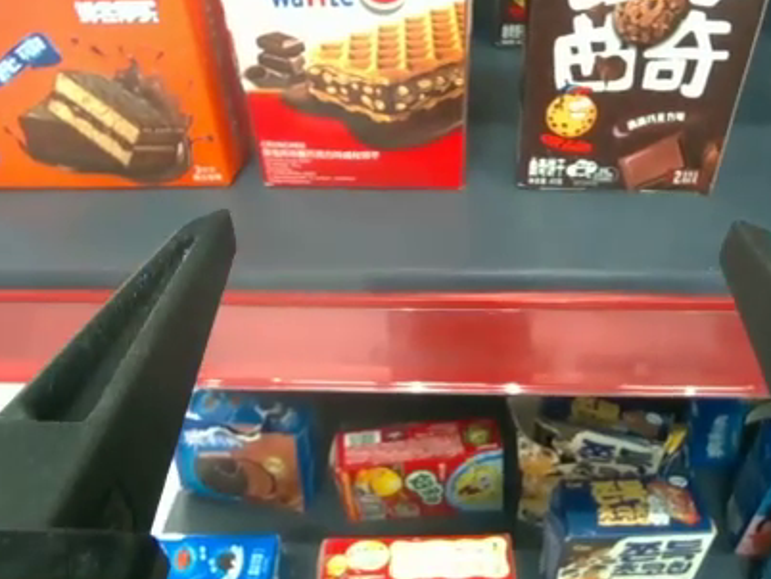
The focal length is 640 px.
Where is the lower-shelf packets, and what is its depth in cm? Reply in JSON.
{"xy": [419, 468], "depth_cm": 56.4}
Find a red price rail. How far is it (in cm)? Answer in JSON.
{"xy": [467, 344], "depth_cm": 25.3}
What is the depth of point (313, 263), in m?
0.26
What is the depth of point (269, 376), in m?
0.26
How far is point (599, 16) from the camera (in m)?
0.25
